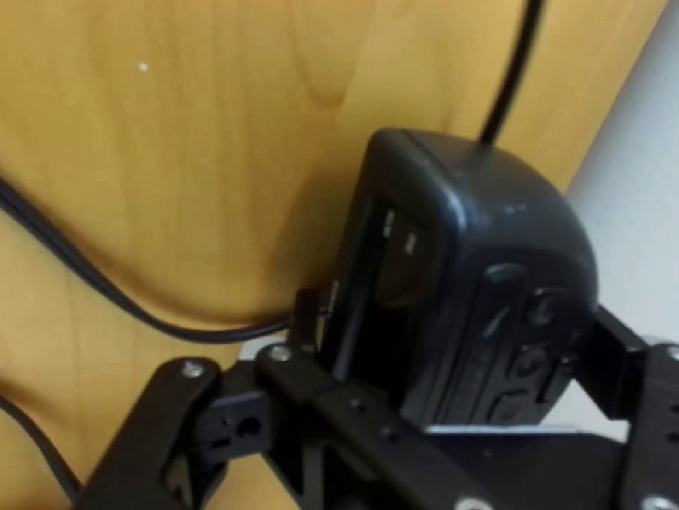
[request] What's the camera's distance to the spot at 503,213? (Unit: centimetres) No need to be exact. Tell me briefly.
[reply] 11 centimeters from the camera.
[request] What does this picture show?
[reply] A black gripper is around a dark electronic device with buttons and a display panel, with black cords lying over a light wood-grain surface.
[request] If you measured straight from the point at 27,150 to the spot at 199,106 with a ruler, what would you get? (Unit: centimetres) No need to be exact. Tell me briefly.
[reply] Somewhere around 4 centimeters.
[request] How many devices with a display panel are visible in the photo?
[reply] Just one
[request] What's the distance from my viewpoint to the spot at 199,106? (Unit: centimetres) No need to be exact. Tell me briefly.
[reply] That's 12 centimeters.
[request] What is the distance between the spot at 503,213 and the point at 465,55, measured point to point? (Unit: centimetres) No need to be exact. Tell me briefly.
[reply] approx 6 centimeters
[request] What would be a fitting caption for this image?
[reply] A robotic gripper closes around a small black gadget on a wooden surface.
